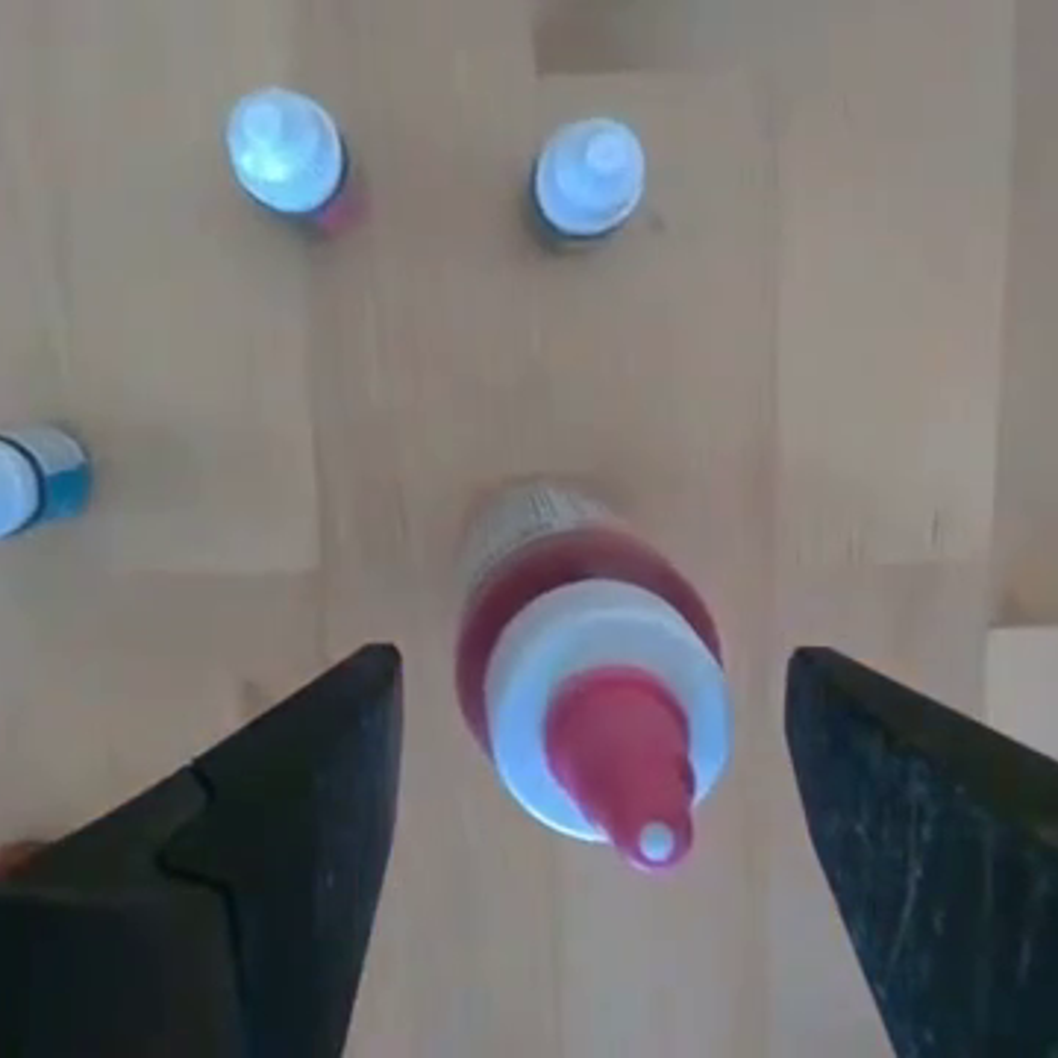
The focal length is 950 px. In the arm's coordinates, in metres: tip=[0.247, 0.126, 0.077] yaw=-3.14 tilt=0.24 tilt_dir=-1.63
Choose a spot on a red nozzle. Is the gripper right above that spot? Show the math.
Red nozzle: pixel (624, 747)
Where the gripper would land: (588, 686)
Gap right in the image ≈ 0.002 m
Gap up in the image ≈ -0.001 m
Image right, in the arm's axes = (cos(yaw), sin(yaw)) = (cos(-3.14), sin(-3.14)) = (-1.000, -0.002)
Image up, in the arm's axes = (-sin(yaw), cos(yaw)) = (0.002, -1.000)
Move = gap right × image right + gap up × image up = 0.002 × (-1.000, -0.002) + (-0.001) × (0.002, -1.000) = (-0.002, 0.001) m
Target = tip + move = (0.247, 0.126) + (-0.002, 0.001) = (0.245, 0.127) m
Distance to move = √((-0.002)² + 0.001²) = 0.002 m
Lined up (within 0.02 m)? 0.002 < 0.02, so yes
